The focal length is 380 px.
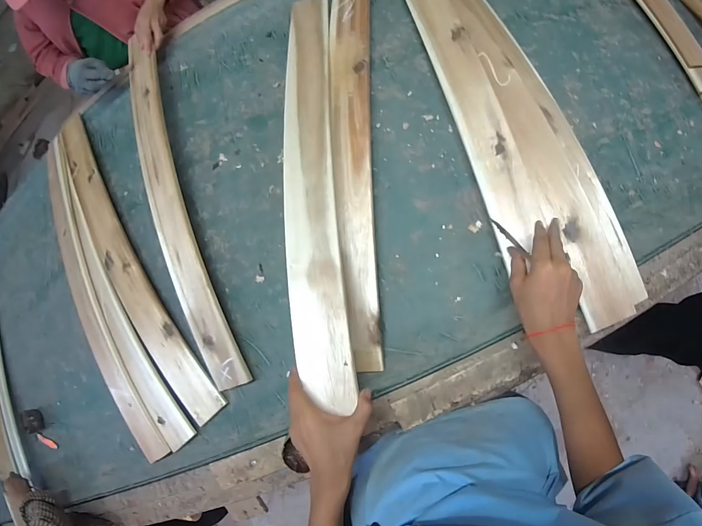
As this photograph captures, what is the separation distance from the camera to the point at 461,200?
538mm

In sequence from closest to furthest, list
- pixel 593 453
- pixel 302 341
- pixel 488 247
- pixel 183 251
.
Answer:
pixel 593 453 → pixel 302 341 → pixel 488 247 → pixel 183 251

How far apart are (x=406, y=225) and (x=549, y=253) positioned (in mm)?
224

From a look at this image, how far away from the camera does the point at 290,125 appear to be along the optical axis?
54.5cm

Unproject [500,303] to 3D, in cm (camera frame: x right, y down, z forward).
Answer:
(20.5, 5.5, 49.9)

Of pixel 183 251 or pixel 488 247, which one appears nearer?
pixel 488 247

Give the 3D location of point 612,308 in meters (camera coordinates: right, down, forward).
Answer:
(0.335, 0.056, 0.412)

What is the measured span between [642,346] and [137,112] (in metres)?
1.305

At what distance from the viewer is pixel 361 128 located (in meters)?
0.550

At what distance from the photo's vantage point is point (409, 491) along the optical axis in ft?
1.193

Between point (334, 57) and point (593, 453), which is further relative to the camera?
point (334, 57)

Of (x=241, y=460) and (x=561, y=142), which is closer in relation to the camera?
(x=561, y=142)

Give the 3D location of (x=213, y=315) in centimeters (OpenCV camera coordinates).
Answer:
(-21.2, 7.5, 55.7)

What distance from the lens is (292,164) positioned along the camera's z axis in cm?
52.7

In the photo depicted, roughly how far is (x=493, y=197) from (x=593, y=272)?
6.70 inches

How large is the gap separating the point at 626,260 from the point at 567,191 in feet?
0.425

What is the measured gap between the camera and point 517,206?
47.4cm

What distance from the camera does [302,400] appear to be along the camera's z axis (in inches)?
16.44

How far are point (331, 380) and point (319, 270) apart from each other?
5.29 inches

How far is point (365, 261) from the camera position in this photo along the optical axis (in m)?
0.521

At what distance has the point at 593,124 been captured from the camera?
1.672ft

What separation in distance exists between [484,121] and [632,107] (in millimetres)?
306

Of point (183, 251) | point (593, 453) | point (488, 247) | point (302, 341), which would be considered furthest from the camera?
point (183, 251)
